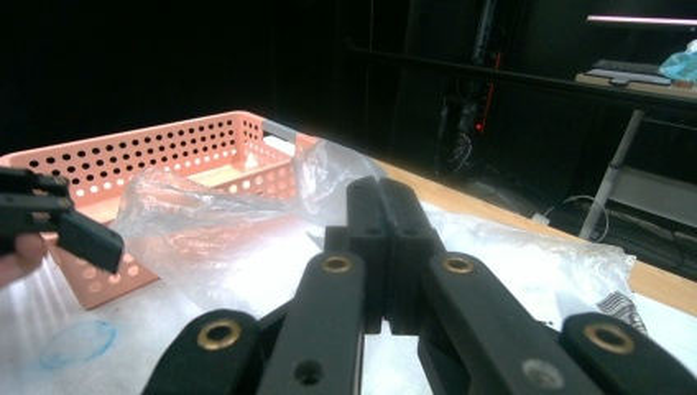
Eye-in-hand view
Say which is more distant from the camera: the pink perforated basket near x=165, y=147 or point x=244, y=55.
point x=244, y=55

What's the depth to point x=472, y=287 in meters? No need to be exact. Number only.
0.06

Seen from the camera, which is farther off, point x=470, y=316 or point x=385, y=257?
point x=385, y=257

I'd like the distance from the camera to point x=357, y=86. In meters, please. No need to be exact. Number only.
1.50

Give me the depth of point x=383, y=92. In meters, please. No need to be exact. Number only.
1.53

